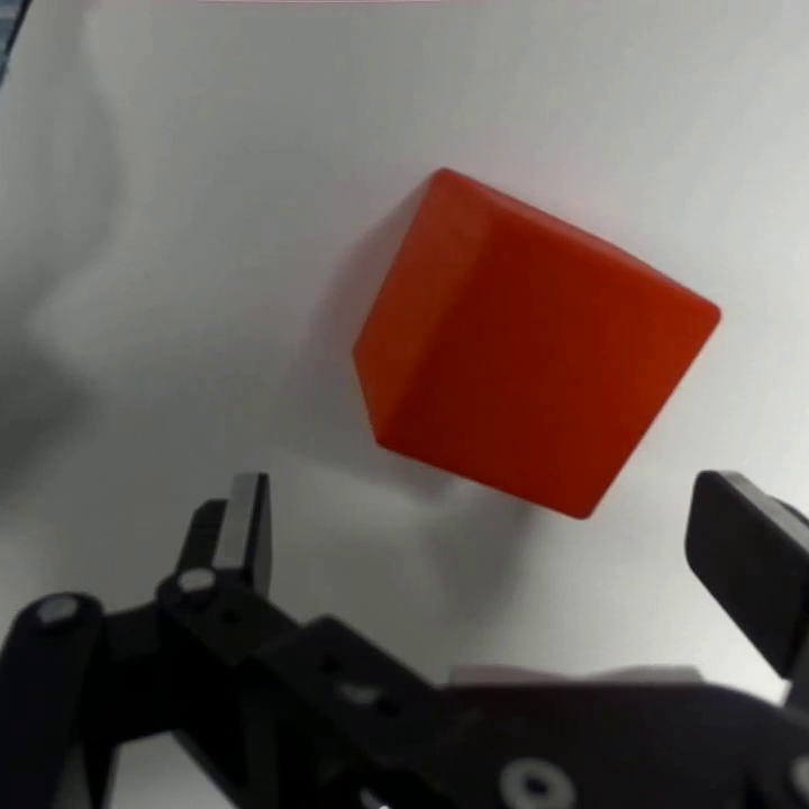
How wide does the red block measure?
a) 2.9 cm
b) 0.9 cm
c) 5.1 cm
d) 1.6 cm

c

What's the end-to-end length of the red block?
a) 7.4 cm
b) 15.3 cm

a

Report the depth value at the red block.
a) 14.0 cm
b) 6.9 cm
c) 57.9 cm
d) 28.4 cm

a

